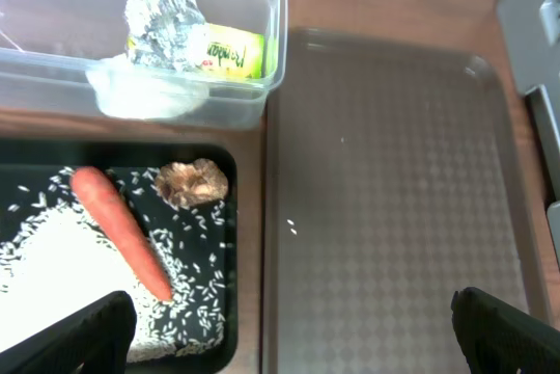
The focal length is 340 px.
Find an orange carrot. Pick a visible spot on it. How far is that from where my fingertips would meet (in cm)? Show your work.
Where the fingertips would meet: at (291, 306), depth ≈ 9.5 cm
Orange carrot: at (121, 231), depth ≈ 27.9 cm
Forward = object depth − fingertip depth = 27.9 − 9.5 = 18.4 cm
Right of the fingertips ≈ -14.3 cm
Down from the fingertips ≈ 0.3 cm
Total distance = √(forward² + right² + down²) = √(18.4² + (-14.3)² + 0.3²) = 23.3 cm
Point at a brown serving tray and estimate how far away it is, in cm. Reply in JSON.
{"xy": [396, 187], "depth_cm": 36.7}
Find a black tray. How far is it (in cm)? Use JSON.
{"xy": [117, 152], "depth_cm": 30.0}
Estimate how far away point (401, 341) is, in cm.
32.1
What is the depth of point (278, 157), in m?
0.349
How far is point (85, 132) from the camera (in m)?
0.319
